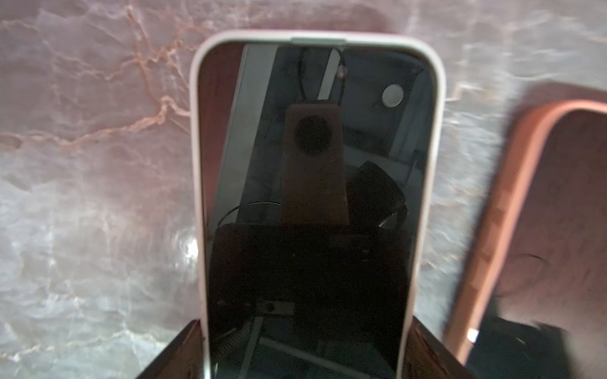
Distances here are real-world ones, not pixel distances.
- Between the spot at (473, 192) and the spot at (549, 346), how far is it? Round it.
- roughly 3 in
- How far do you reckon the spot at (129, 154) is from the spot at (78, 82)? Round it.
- roughly 1 in
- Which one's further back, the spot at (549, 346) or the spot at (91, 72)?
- the spot at (549, 346)
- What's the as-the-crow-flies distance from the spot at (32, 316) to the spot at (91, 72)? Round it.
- roughly 4 in
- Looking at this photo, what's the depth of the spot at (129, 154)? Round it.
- roughly 4 in
